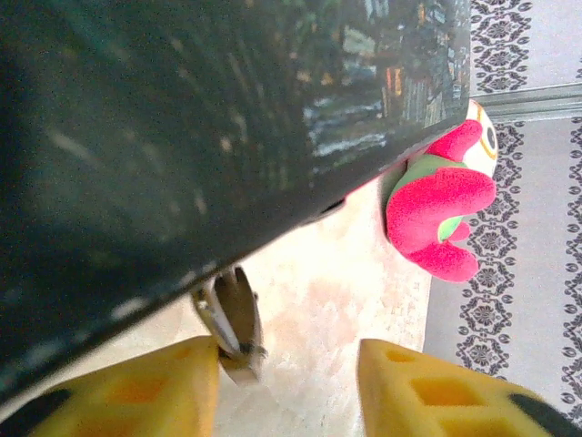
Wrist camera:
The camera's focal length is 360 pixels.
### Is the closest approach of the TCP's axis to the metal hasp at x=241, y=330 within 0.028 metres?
yes

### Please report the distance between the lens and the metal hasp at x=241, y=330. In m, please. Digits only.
0.093

